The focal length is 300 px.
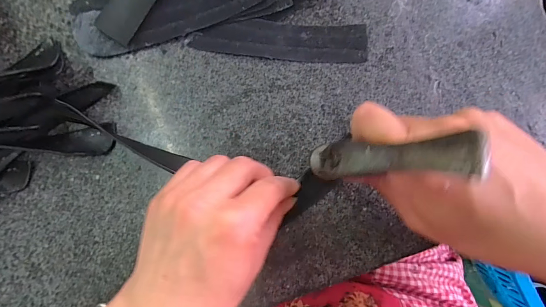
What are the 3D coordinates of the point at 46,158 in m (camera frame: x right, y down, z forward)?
(-0.182, 0.004, 0.244)

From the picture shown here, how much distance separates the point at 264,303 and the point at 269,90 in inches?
6.88

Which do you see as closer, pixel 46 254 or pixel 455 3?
pixel 46 254

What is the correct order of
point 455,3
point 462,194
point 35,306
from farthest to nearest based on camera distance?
1. point 455,3
2. point 35,306
3. point 462,194

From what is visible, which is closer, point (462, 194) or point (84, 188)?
point (462, 194)

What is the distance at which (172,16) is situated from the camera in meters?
0.247

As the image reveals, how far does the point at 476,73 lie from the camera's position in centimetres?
26.5

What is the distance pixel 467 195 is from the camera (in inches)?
5.87

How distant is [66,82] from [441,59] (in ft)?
1.041

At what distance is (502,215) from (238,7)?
0.228m

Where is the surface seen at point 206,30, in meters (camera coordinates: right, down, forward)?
(-0.055, -0.103, 0.253)

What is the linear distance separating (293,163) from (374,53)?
0.119 m

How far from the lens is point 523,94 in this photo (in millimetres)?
265

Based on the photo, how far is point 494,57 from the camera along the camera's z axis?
0.267m

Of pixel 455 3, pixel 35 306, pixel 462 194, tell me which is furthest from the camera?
pixel 455 3

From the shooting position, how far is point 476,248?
0.524 ft

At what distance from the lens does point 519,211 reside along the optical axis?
145 mm

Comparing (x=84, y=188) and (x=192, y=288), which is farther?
(x=84, y=188)

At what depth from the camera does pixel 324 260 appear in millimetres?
249

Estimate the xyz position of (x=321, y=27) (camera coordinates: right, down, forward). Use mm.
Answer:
(41, -109, 261)

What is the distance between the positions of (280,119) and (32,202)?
0.210m

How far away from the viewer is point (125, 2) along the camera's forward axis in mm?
244

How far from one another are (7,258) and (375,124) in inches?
11.58
